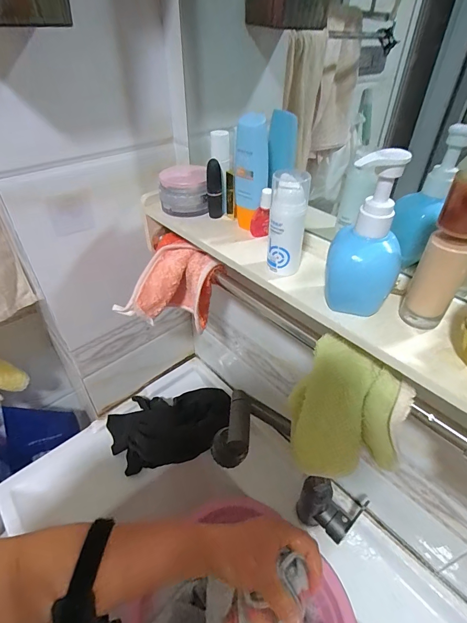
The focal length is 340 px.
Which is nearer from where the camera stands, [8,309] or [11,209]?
[11,209]

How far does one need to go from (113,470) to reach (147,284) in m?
0.43

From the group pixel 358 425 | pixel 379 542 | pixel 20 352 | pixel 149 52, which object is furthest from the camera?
pixel 20 352

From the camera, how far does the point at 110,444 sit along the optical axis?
0.72 meters

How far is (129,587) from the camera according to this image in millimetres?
326

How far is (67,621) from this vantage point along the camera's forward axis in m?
0.34

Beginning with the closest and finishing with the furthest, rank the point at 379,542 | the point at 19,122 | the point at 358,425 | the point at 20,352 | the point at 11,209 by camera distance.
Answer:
the point at 358,425 < the point at 19,122 < the point at 11,209 < the point at 379,542 < the point at 20,352

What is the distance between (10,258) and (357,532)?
0.76 meters

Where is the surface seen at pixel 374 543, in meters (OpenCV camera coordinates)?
(0.239, 0.395, 0.573)

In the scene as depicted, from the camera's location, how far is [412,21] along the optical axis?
1271 millimetres

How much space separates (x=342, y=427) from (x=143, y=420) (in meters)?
0.47

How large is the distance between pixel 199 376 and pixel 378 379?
560 millimetres

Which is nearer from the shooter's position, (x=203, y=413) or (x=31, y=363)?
(x=203, y=413)

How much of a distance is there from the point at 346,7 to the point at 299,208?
0.87 m

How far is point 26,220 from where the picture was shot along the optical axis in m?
0.47

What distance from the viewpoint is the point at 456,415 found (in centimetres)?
29.7

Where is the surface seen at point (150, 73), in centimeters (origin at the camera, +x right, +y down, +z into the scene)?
(-13.0, -37.3, 52.8)

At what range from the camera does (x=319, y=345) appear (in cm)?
35.6

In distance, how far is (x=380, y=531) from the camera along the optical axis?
57.3cm

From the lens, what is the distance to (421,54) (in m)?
2.17

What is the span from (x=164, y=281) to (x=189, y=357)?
0.40 meters

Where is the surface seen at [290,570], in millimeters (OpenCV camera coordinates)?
(58, 265, 345)

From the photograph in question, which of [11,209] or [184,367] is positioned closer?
[11,209]
